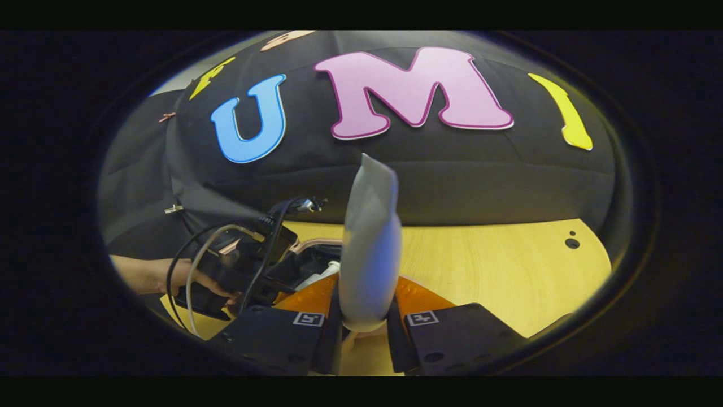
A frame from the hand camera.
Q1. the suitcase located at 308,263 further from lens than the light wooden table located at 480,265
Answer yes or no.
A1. yes

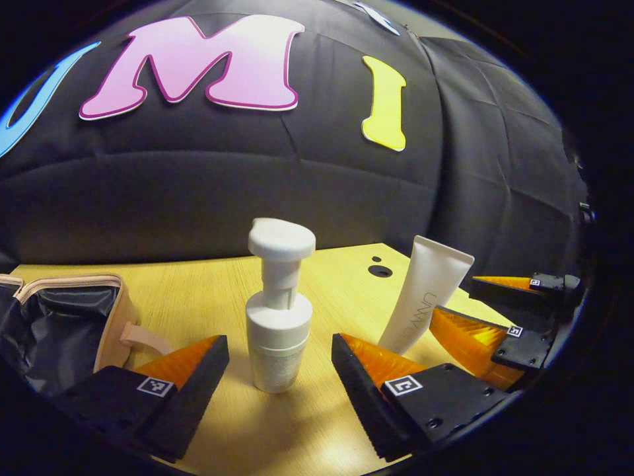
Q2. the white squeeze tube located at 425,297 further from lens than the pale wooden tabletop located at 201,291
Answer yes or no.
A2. no

